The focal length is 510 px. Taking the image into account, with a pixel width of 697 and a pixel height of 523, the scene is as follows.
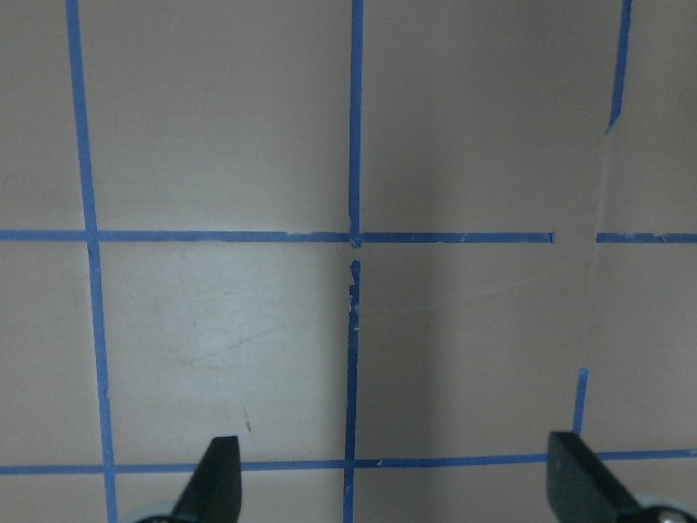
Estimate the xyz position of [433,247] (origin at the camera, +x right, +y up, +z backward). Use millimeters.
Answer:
(74, 13, -493)

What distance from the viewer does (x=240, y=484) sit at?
14.0cm

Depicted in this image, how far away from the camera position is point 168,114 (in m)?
0.447

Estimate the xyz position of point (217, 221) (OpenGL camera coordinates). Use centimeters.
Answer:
(-13.1, 3.7, -47.3)

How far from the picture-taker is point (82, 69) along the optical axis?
0.432 meters

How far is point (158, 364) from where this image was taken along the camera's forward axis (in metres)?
0.502

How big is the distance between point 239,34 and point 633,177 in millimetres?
386

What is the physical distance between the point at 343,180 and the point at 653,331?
0.359 m

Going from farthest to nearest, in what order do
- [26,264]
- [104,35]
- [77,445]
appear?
[77,445]
[26,264]
[104,35]

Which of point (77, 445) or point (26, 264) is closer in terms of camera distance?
point (26, 264)

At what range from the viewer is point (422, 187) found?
47.8 cm

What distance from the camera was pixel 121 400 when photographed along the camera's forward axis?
50.8 centimetres

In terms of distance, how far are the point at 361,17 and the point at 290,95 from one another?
0.090m

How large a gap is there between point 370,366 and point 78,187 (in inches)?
12.66

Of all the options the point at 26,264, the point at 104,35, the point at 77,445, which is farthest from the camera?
the point at 77,445

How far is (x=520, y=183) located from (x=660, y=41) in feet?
0.574

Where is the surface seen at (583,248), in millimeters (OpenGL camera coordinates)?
(222, 12, -502)

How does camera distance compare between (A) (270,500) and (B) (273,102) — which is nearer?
(B) (273,102)

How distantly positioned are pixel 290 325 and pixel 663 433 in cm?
43.0

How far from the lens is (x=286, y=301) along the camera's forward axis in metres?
0.496

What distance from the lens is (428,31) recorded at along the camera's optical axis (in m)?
0.444

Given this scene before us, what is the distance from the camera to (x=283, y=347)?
0.507m
